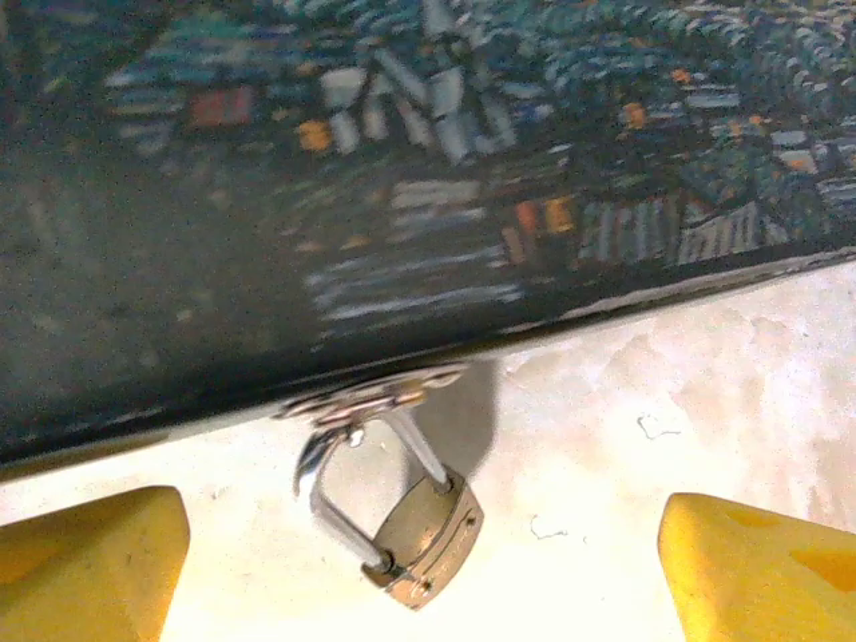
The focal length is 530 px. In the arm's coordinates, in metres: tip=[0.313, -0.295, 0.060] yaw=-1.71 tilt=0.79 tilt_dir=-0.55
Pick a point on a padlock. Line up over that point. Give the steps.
Padlock: at (423, 542)
Spot straight below the gripper: (355, 499)
Gap right in the image ≈ 0.010 m
Gap up in the image ≈ -0.008 m
Image right, in the arm's axes = (cos(yaw), sin(yaw)) = (cos(-1.71), sin(-1.71)) = (-0.139, -0.990)
Image up, in the arm's axes = (-sin(yaw), cos(yaw)) = (0.990, -0.139)
Move = gap right × image right + gap up × image up = 0.010 × (-0.139, -0.990) + (-0.008) × (0.990, -0.139) = (-0.009, -0.009) m
New position = tip + move = (0.313, -0.295) + (-0.009, -0.009) = (0.304, -0.304) m
Length of the move = √((-0.009)² + (-0.009)²) = 0.013 m
Lined up already (within 0.02 m)? 0.013 < 0.02, so yes
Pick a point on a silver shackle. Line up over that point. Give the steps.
Silver shackle: at (323, 444)
Spot straight below the gripper: (355, 499)
Gap right in the image ≈ -0.020 m
Gap up in the image ≈ 0.012 m
Image right, in the arm's axes = (cos(yaw), sin(yaw)) = (cos(-1.71), sin(-1.71)) = (-0.139, -0.990)
Image up, in the arm's axes = (-sin(yaw), cos(yaw)) = (0.990, -0.139)
Move = gap right × image right + gap up × image up = -0.020 × (-0.139, -0.990) + 0.012 × (0.990, -0.139) = (0.015, 0.018) m
New position = tip + move = (0.313, -0.295) + (0.015, 0.018) = (0.328, -0.277) m
Length of the move = √(0.015² + 0.018²) = 0.023 m
Lined up already (within 0.02 m)? 0.023 ≥ 0.02, so no
